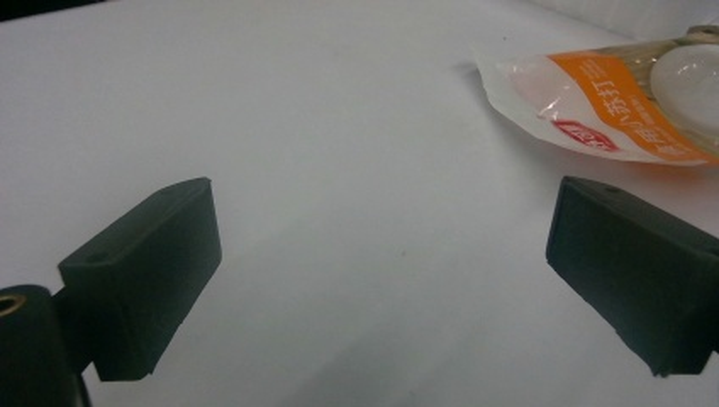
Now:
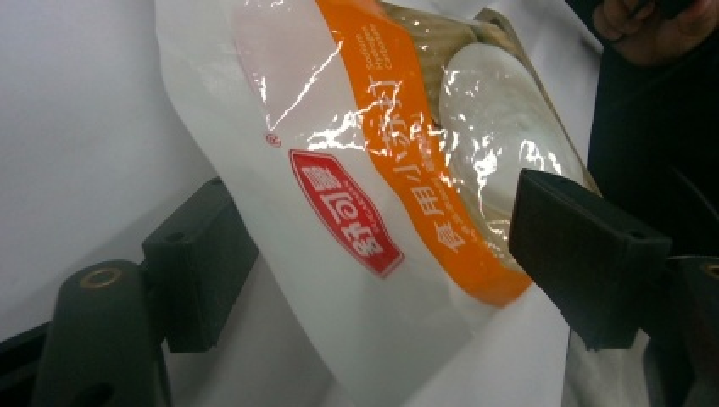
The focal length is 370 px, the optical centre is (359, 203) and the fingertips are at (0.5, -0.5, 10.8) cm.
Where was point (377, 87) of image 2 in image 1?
[599, 86]
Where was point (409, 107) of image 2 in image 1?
[625, 93]
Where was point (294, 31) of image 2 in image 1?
[543, 75]
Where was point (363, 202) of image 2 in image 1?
[598, 134]
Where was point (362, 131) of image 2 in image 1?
[592, 108]
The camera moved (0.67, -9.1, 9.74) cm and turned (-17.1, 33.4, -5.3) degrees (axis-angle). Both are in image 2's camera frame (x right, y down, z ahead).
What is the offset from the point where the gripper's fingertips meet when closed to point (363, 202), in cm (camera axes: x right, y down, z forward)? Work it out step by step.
Same point in image 1: (598, 134)
Lens distortion: small
Without the rotation = (598, 134) rotated by (17.1, -33.4, 5.3) degrees = (373, 42)
Parallax in y = 42 - 202 = -160 px
Pixels from centre = 42 - 203 = -161 px
Depth = (focal length * move down - pixels from centre * move ahead) / parallax = (370 * (-9.1) - (-161) * 9.74) / (-160) = (-3367 - (-1568.14)) / (-160) = -1798.86 / (-160) = 11.2 cm
Right of the camera = (x - centre x) * depth / focal length = (363 - 359) * 11.2 / 370 = 0.1 cm
Down from the camera = (y - centre y) * depth / focal length = (202 - 203) * 11.2 / 370 = 0.0 cm
From the fingertips = (right, down, depth) - fingertips = (0.1, 0.0, 11.2) - (0.5, -0.5, 10.8) = (-0.4, 0.5, 0.4) cm
Between the fingers? yes
